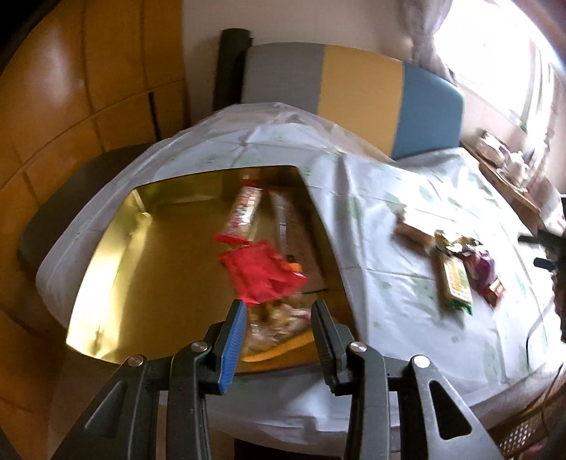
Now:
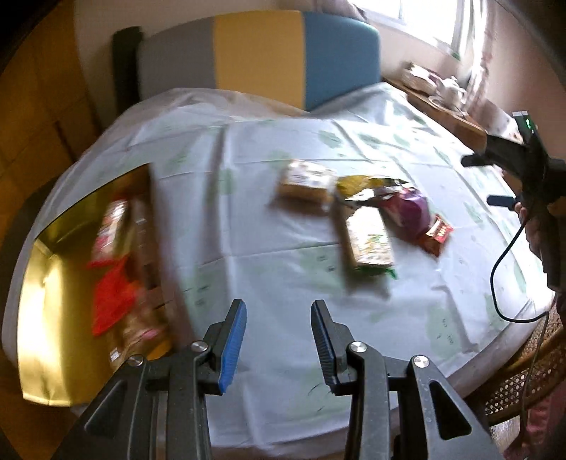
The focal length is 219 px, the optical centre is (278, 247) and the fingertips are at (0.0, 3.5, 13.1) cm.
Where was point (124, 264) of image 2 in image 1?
[265, 247]
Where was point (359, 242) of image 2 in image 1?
[452, 281]
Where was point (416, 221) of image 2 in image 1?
[485, 276]
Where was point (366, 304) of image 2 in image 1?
[451, 329]
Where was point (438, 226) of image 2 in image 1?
[497, 284]
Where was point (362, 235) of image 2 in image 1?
[453, 276]
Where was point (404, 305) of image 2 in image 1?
[472, 336]
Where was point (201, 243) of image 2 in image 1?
[337, 250]
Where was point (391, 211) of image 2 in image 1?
[469, 265]
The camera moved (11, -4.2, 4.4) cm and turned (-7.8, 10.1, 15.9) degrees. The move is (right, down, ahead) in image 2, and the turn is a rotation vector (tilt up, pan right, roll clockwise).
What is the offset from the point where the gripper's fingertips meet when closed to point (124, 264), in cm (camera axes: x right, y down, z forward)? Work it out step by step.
Same point in image 1: (265, 247)
Lens distortion: too large to triangulate
Estimated depth ≈ 19.8 cm
Right of the camera ≈ -17.2 cm
Down from the camera ≈ 1.9 cm
Offset = (right, down, depth) - fingertips = (-17.2, 1.9, 19.8) - (0.0, 3.5, 13.1) = (-17.2, -1.6, 6.7) cm
Between the fingers? no
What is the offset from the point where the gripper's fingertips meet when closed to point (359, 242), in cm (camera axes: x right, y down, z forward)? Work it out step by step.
Same point in image 1: (452, 281)
Lens distortion: too large to triangulate
Estimated depth ≈ 22.1 cm
Right of the camera ≈ 8.6 cm
Down from the camera ≈ -0.5 cm
Offset = (right, down, depth) - fingertips = (8.6, -0.5, 22.1) - (0.0, 3.5, 13.1) = (8.6, -4.0, 9.0) cm
Between the fingers? no
